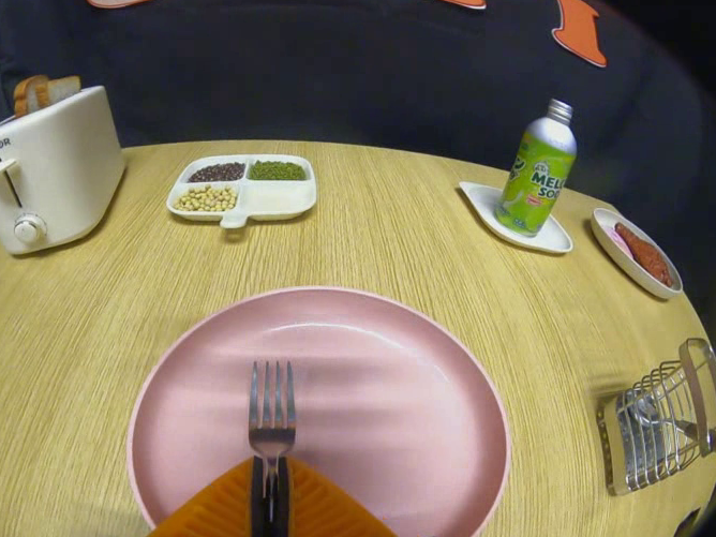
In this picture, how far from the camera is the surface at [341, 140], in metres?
Maybe 0.656 m.
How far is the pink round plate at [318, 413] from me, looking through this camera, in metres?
Its depth is about 0.178 m.
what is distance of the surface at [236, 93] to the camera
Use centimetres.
The surface at [236, 93] sits about 57.3 cm away.
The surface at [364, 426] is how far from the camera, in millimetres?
Close to 176 mm.
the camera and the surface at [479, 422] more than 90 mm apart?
yep
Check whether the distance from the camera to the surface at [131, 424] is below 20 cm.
yep
